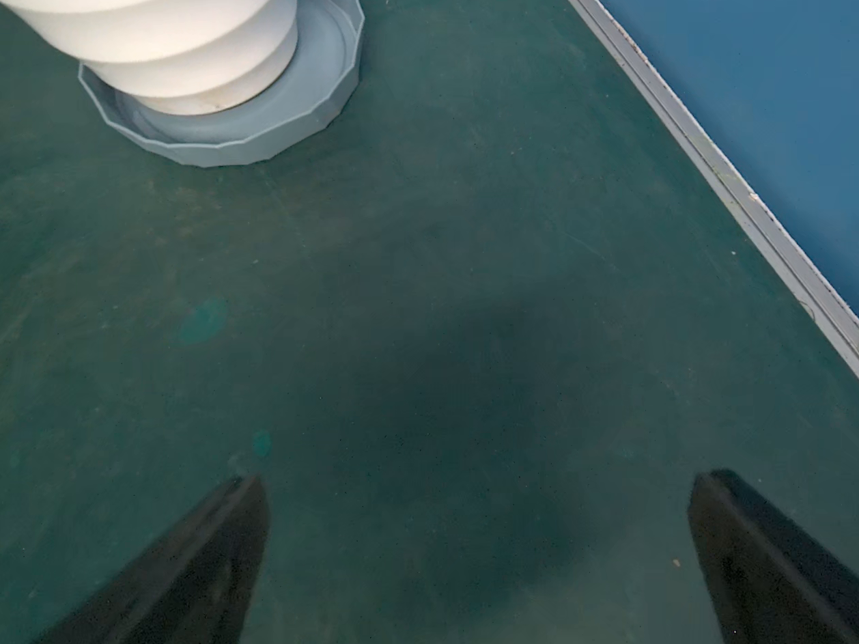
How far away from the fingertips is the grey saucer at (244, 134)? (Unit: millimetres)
200 millimetres
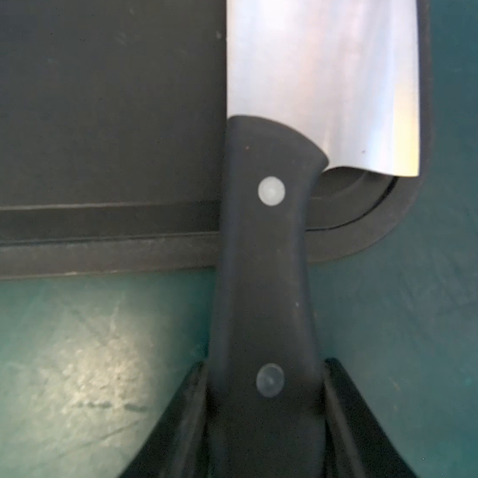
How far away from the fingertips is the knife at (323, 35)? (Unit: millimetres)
119 millimetres
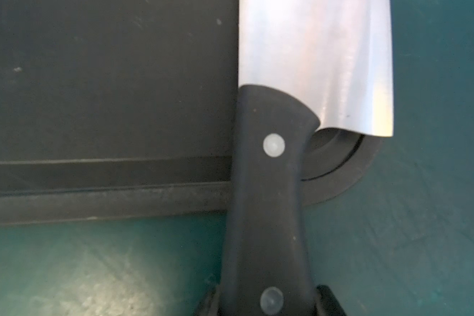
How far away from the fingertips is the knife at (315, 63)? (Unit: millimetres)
100 millimetres
